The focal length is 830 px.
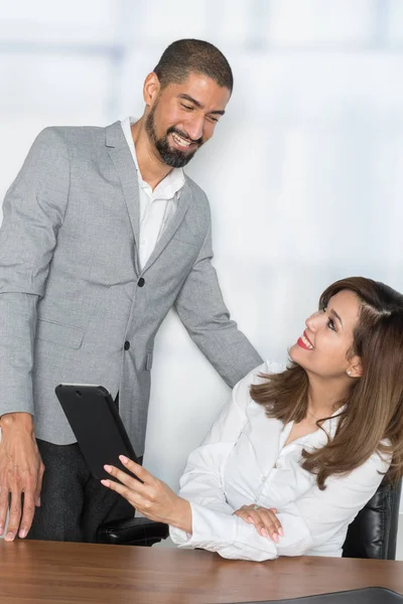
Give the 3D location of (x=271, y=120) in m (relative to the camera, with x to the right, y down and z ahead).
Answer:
(0.25, -0.64, 2.94)

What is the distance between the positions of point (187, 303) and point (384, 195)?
803 millimetres

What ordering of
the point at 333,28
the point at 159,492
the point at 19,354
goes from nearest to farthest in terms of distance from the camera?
the point at 159,492, the point at 19,354, the point at 333,28

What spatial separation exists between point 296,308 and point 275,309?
0.25ft

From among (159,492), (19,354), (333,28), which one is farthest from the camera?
(333,28)

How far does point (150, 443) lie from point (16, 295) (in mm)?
1029

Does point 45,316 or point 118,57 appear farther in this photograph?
point 118,57

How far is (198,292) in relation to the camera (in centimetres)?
286

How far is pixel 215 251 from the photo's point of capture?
302 centimetres

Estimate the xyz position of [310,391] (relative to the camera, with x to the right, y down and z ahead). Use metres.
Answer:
(0.32, 0.26, 2.42)

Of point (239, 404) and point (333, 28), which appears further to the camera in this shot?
point (333, 28)

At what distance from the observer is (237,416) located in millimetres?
2439

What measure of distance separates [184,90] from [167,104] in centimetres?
7

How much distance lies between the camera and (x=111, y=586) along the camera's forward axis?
1.62 meters

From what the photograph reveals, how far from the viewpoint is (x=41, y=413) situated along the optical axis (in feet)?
8.21

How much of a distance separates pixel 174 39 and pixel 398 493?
1.70m

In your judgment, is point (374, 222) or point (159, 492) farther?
point (374, 222)

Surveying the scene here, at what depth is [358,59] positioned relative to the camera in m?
2.92

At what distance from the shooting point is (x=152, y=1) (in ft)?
9.55

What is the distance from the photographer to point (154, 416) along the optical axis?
308cm

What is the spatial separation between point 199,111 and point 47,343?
833 mm

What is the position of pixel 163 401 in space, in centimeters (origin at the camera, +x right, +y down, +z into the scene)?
(-14, 37, 308)

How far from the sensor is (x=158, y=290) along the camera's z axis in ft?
8.70
